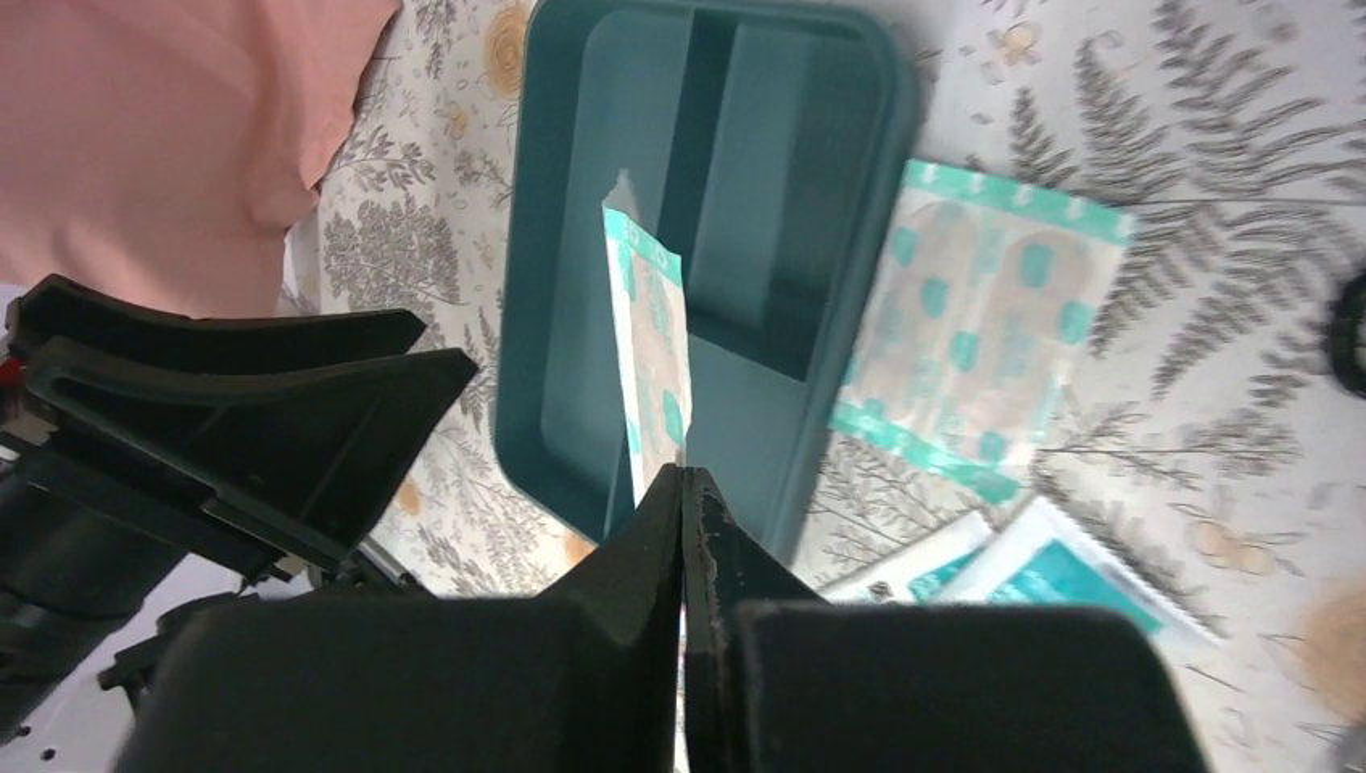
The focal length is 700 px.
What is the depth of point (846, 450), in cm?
24.8
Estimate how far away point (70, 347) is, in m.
0.179
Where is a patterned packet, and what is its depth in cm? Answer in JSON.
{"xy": [641, 264], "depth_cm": 14.5}
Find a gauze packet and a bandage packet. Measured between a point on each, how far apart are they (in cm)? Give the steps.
Gauze packet: at (1041, 564), depth ≈ 20.6 cm
Bandage packet: at (1002, 250), depth ≈ 20.0 cm
Difference in the image plane ≈ 9.3 cm
Depth difference = 20.6 − 20.0 = 0.6 cm
Straight-line distance = √(difference in the image plane² + depth difference²) = √(9.3² + 0.6²) = 9.3 cm
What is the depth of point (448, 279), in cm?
37.9
